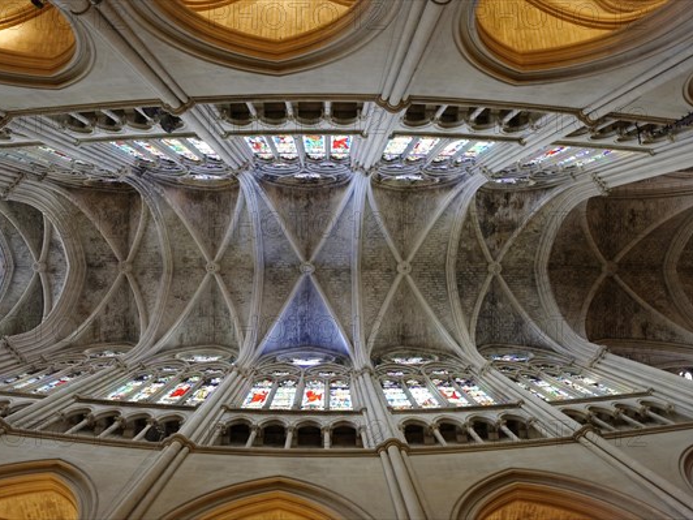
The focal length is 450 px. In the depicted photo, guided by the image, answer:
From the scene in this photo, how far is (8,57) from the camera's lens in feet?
22.8

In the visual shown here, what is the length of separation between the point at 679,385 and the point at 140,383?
1348 cm

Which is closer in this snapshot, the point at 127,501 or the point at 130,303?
the point at 127,501

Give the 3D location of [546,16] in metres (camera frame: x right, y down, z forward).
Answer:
(3.44, -4.20, 7.84)

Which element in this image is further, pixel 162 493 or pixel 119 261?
pixel 119 261

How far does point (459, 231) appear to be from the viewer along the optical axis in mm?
16744

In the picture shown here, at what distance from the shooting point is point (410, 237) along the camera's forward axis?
55.9ft

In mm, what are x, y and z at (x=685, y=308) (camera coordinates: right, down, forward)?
(12171, 1728, 16434)

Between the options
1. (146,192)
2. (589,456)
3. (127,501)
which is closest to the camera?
(127,501)

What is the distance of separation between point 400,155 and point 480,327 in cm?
777

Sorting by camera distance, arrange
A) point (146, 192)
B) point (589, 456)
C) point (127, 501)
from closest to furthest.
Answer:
point (127, 501) < point (589, 456) < point (146, 192)

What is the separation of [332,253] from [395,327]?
145 inches

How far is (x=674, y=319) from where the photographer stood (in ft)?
53.8

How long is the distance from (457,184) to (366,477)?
11240 millimetres

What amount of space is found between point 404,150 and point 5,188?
11186 mm

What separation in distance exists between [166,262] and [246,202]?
3907 mm

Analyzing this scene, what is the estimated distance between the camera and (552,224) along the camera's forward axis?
652 inches

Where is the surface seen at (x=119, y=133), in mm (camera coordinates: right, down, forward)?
(-4645, -2581, 9072)

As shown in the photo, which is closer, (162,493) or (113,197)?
(162,493)

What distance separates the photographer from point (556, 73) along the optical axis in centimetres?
739

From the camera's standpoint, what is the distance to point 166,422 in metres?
9.54

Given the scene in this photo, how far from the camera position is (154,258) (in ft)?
56.3

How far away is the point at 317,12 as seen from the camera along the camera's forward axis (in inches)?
297
